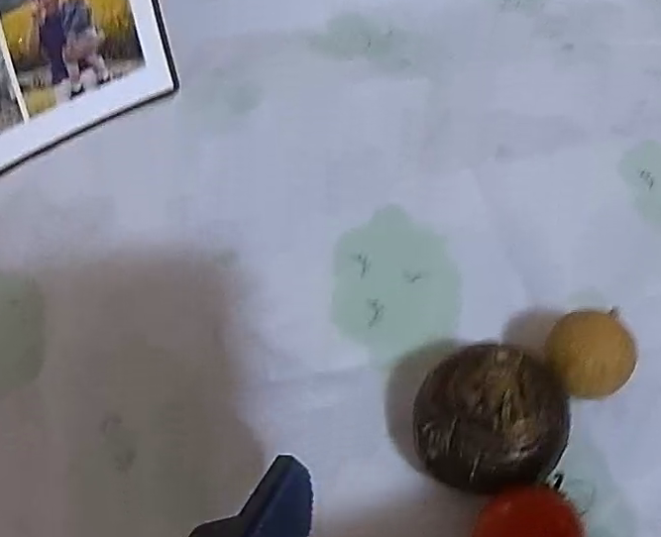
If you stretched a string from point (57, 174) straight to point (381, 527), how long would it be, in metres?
0.223 m
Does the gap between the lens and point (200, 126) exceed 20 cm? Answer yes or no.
yes
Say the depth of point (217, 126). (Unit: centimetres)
28.1 cm
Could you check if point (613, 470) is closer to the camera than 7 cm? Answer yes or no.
no
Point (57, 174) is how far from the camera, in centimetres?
27.4 cm
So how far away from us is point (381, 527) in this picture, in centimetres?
14.4 cm
